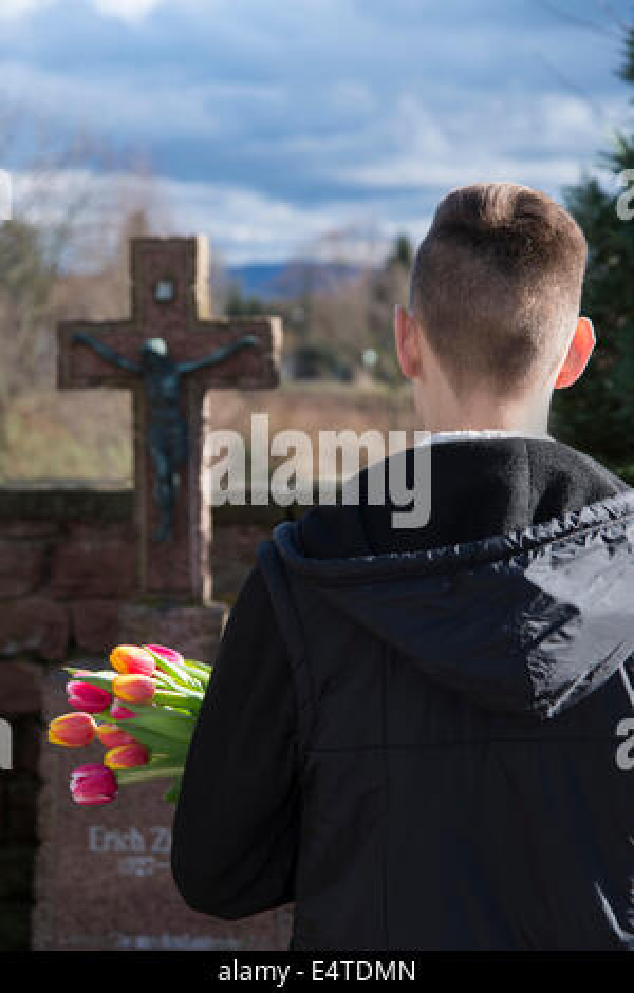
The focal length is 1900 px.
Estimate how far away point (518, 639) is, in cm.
174.1
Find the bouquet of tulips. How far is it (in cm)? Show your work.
Pixel: (132, 719)
Endpoints: (72, 797), (180, 656)
Apparent span = sqrt((180 - 72)^2 + (797 - 656)^2) = 178 px
True span ≈ 18.4 cm
Distance from the camera = focal length * true span / apparent span = 1900 * 18.4 / 178 = 196.4 cm
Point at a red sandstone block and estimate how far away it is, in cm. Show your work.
Pixel: (94, 569)
Endpoints: (51, 571), (134, 567)
Apparent span = sqrt((134 - 51)^2 + (571 - 567)^2) = 83 px
True span ≈ 14.9 cm
Distance from the camera = focal length * true span / apparent span = 1900 * 14.9 / 83 = 341.1 cm
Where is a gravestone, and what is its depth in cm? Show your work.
Pixel: (168, 601)
Endpoints: (117, 943), (180, 239)
Apparent span = sqrt((180 - 117)^2 + (943 - 239)^2) = 707 px
True span ≈ 116.8 cm
Distance from the camera = focal length * true span / apparent span = 1900 * 116.8 / 707 = 313.9 cm
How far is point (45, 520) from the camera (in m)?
3.421
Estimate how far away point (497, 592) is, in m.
1.743
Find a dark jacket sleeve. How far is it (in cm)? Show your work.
Pixel: (239, 772)
Endpoints: (227, 915), (256, 569)
Apparent span = sqrt((256 - 227)^2 + (915 - 569)^2) = 347 px
True span ≈ 32.7 cm
Distance from the camera = focal length * true span / apparent span = 1900 * 32.7 / 347 = 179.0 cm
